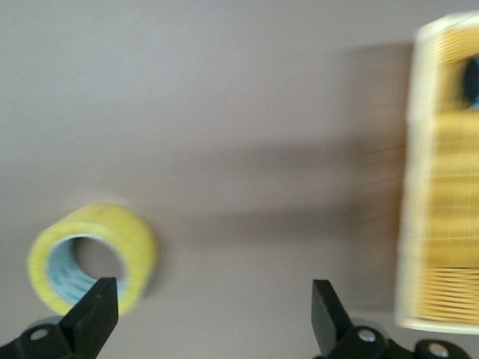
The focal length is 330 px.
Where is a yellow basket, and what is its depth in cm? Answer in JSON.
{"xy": [460, 183], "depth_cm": 33.8}
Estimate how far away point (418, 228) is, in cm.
29.1
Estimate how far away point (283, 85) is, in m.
0.324
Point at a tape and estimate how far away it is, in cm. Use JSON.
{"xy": [93, 259], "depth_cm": 36.1}
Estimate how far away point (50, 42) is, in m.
0.317
